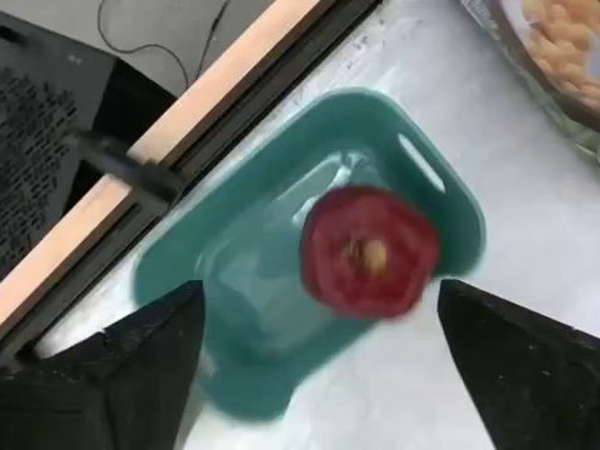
Find the depth of the surface at [428, 109]. Spell it out. twenty-four centimetres
Tell me how far into the scene the apple at [368, 250] sits, measured from the camera. Spell it out. sixteen centimetres
depth check: the surface at [56, 130] vs the teal container at [256, 338], which is farther the surface at [56, 130]
Compare the surface at [553, 101] with the surface at [356, 280]: which one is closer to the camera? the surface at [356, 280]
Say the depth of the surface at [194, 235]. Spell it out. twenty-two centimetres
For the surface at [349, 269] and the surface at [269, 50], which is farther from the camera? the surface at [269, 50]
